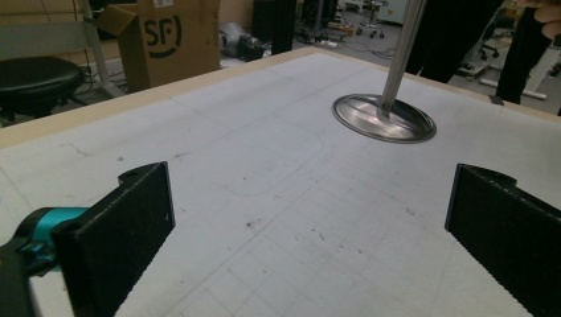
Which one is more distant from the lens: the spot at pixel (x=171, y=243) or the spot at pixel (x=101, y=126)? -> the spot at pixel (x=101, y=126)
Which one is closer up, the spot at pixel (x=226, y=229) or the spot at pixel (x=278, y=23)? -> the spot at pixel (x=226, y=229)
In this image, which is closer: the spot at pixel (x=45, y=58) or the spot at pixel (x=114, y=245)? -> the spot at pixel (x=114, y=245)
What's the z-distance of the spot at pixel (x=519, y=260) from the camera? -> 66 millimetres
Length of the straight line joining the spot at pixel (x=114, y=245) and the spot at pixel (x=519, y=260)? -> 94 millimetres
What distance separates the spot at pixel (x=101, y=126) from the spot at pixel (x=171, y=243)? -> 208 millimetres
